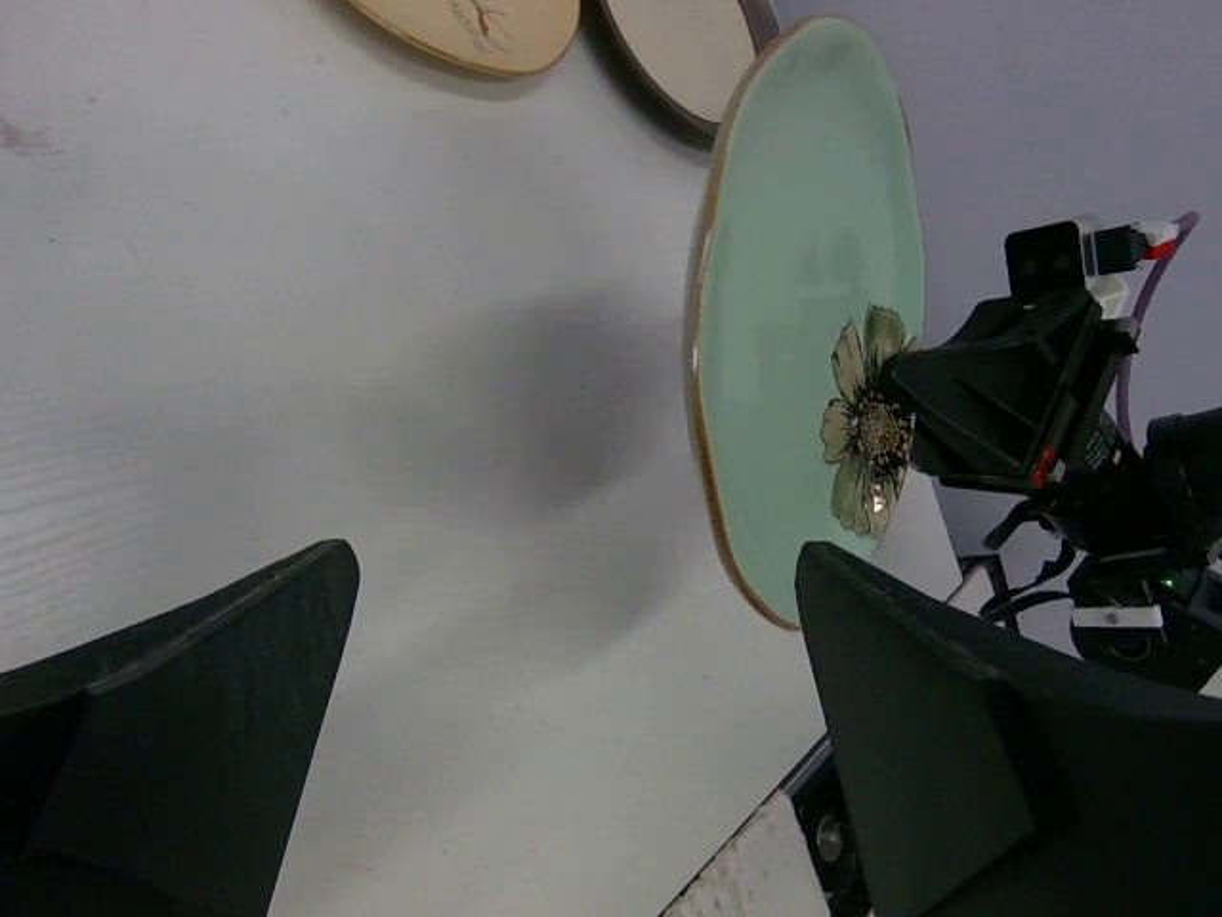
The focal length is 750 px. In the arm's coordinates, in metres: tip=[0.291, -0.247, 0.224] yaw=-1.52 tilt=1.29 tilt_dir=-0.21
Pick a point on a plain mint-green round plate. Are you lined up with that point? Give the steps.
Plain mint-green round plate: at (808, 258)
Going straight down, the gripper lands at: (244, 624)
Gap right in the picture ≈ 0.100 m
Gap up in the picture ≈ 0.114 m
Picture right, in the arm's axes = (cos(yaw), sin(yaw)) = (cos(-1.52), sin(-1.52)) = (0.051, -0.999)
Picture up, in the arm's axes = (-sin(yaw), cos(yaw)) = (0.999, 0.051)
Move = gap right × picture right + gap up × picture up = 0.100 × (0.051, -0.999) + 0.114 × (0.999, 0.051) = (0.119, -0.094) m
Target = tip + move = (0.291, -0.247) + (0.119, -0.094) = (0.410, -0.341) m
Distance to move = √(0.119² + (-0.094)²) = 0.152 m
Lined up (within 0.02 m)? 0.152 ≥ 0.02, so no
